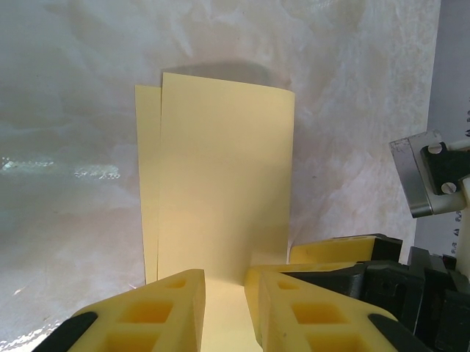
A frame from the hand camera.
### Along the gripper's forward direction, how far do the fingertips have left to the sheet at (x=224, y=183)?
about 6.9 cm

